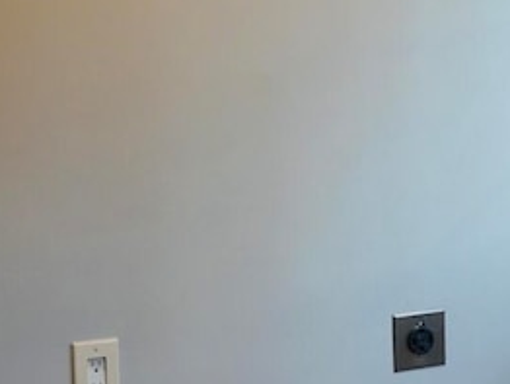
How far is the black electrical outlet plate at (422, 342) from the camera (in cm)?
238.9
